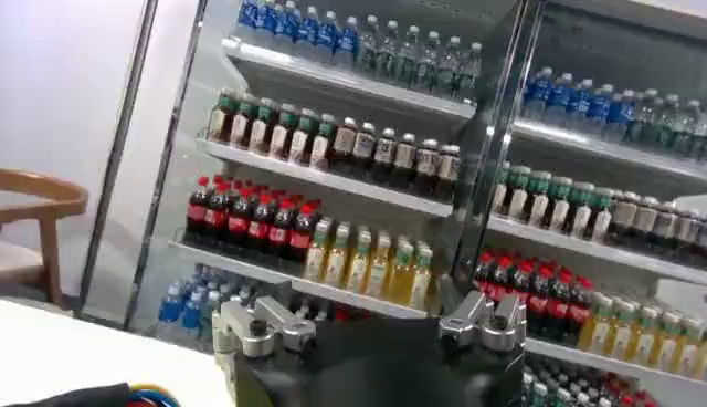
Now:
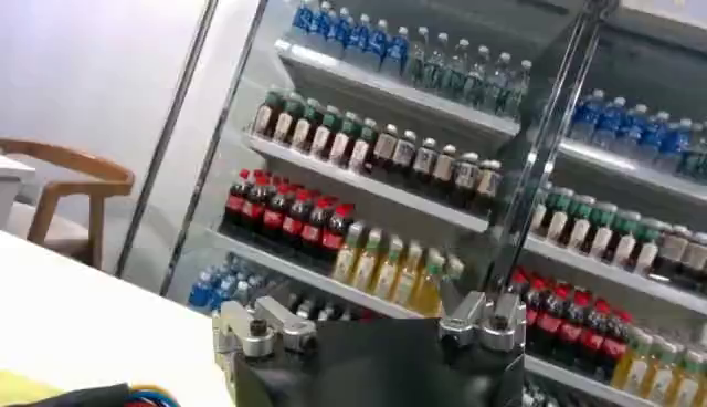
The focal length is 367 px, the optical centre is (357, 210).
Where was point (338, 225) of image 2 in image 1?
[305, 223]
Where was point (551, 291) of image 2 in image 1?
[517, 267]
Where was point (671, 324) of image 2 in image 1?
[628, 284]
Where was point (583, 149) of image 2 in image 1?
[536, 127]
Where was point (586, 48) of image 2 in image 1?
[531, 26]
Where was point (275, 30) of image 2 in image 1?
[220, 29]
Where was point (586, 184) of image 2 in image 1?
[541, 160]
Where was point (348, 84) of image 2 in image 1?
[301, 79]
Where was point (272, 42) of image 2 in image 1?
[218, 42]
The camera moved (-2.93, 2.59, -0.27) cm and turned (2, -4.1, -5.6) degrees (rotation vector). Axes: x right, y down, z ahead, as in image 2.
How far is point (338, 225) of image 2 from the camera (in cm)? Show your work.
Match in image 1: (305, 223)
Lens distortion: small
Without the rotation = (305, 223) rotated by (-2, 4.1, 5.6) degrees = (330, 232)
Parallax in x = 330 - 338 = -8 px, too small to triangulate
Estimated depth ≈ 124.2 cm
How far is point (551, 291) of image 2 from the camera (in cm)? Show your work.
Match in image 1: (517, 267)
Lens distortion: small
Without the rotation = (517, 267) rotated by (-2, 4.1, 5.6) degrees = (543, 300)
Parallax in y = 300 - 291 = 9 px, too small to triangulate
Estimated depth ≈ 120.4 cm
